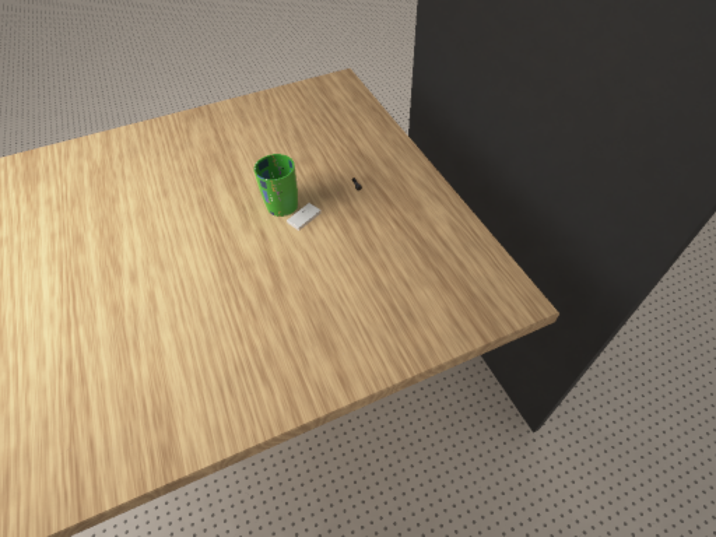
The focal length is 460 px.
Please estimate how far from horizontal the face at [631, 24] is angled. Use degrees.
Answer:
90
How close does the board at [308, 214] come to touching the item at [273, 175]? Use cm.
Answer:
1.0
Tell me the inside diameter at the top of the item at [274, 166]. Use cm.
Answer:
7.1
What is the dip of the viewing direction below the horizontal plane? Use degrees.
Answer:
52
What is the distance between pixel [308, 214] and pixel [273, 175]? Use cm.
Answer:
10.6
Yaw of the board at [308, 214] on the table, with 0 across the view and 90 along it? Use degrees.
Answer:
49
